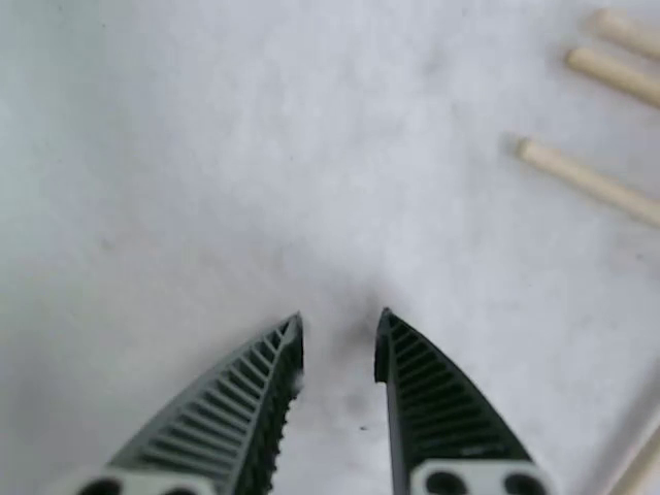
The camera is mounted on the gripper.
measured depth of pixel (x=171, y=161) (metres): 0.133
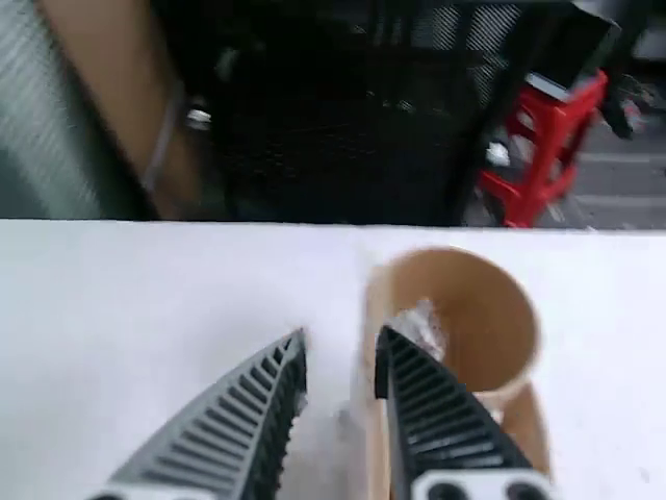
measured depth of pixel (x=342, y=248) (metres): 0.474
